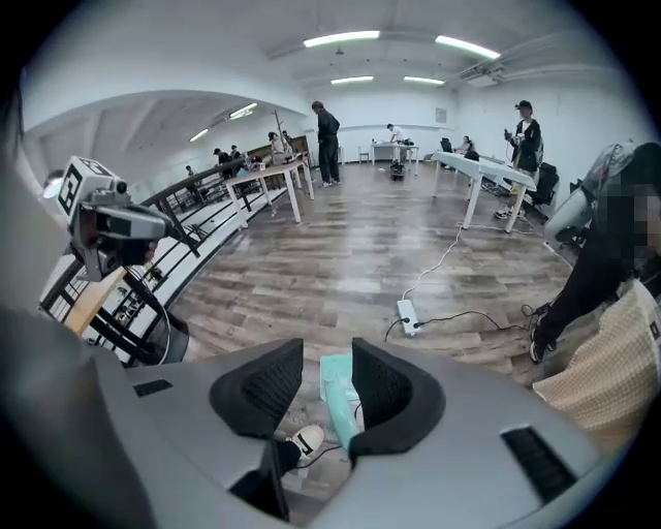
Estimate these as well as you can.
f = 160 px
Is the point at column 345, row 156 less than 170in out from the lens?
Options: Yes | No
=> No
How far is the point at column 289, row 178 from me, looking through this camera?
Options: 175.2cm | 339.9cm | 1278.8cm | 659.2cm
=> 175.2cm
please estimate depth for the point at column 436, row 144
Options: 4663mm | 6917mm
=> 4663mm
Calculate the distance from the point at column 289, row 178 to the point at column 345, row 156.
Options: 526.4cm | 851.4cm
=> 526.4cm
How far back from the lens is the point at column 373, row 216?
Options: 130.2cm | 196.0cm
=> 196.0cm
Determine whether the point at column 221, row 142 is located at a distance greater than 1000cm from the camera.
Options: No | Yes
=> No
